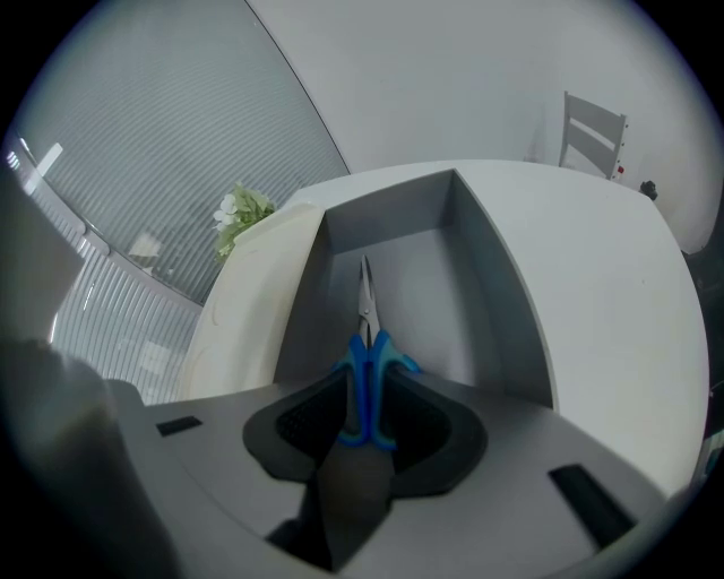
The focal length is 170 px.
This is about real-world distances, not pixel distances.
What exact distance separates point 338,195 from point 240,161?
57.5 cm

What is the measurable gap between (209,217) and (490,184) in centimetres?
76.6

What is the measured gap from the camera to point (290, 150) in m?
0.659

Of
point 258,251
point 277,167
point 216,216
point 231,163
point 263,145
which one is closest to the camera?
point 258,251

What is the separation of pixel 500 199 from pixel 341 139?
1146 millimetres

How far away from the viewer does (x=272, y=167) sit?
0.611 metres

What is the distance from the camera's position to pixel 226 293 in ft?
0.443

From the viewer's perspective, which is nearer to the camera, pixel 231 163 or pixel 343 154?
pixel 231 163

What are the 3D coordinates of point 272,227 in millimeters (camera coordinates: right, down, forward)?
(-91, -60, 153)

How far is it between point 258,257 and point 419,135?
1091 mm

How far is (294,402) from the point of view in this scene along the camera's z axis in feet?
0.210

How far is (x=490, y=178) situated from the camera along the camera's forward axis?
16.4 cm

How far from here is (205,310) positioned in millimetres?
140

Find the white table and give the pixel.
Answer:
(611, 282)

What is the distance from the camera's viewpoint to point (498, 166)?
0.169m

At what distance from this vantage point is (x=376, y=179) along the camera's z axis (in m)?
0.270

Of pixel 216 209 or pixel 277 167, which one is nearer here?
pixel 216 209

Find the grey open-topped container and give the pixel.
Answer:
(505,299)

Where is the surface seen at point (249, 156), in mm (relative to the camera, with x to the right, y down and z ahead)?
(-459, -530, 511)
